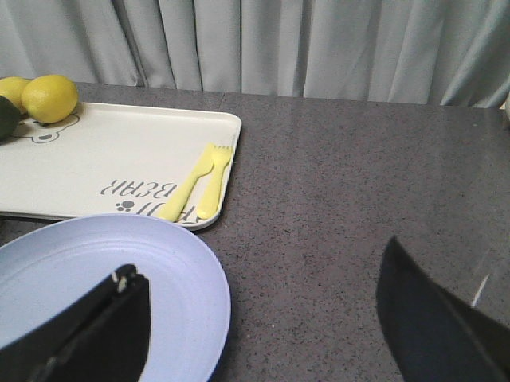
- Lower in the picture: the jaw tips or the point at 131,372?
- In the picture, the point at 131,372 appears lower than the jaw tips.
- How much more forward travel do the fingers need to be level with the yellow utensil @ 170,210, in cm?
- Still 28.9 centimeters.
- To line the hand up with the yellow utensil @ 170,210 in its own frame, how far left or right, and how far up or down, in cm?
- Shift 9.4 centimeters left and 10.8 centimeters down.
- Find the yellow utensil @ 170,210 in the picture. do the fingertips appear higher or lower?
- In the picture, the fingertips appear lower than the yellow utensil @ 170,210.
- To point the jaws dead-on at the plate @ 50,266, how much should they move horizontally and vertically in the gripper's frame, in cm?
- Shift 18.8 centimeters left and 12.7 centimeters down.
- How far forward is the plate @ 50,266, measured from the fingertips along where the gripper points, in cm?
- Close to 21.1 centimeters.
